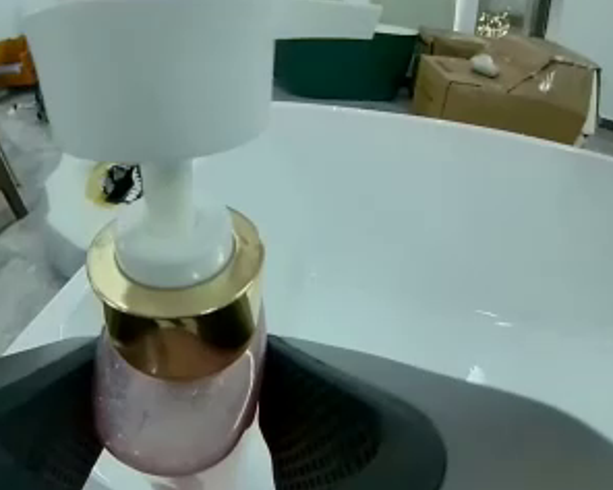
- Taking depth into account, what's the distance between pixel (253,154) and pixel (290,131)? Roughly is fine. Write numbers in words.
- ten centimetres
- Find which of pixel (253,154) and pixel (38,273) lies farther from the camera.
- pixel (38,273)
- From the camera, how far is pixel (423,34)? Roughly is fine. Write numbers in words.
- one hundred eighty-eight centimetres
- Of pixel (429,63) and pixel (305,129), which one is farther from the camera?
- pixel (429,63)
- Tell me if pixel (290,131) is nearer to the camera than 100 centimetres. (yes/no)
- yes
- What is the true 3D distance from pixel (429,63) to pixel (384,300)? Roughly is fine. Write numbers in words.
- one hundred forty-eight centimetres
